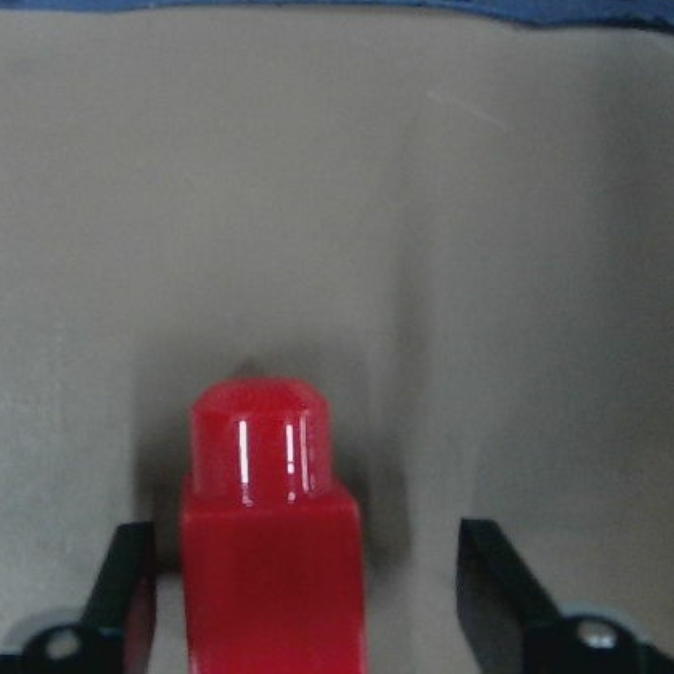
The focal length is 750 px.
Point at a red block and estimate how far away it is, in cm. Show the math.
Position in the image: (272, 568)
Opposite edges: (181, 529), (358, 524)
Span in the image = √((358 - 181)² + (529 - 524)²) = 177 px
Actual span ≈ 3.1 cm
Depth = focal length × actual span / span in the image = 750 × 3.1 / 177 = 13.1 cm
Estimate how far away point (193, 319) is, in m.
0.159
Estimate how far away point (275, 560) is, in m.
0.129
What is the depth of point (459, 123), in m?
0.163
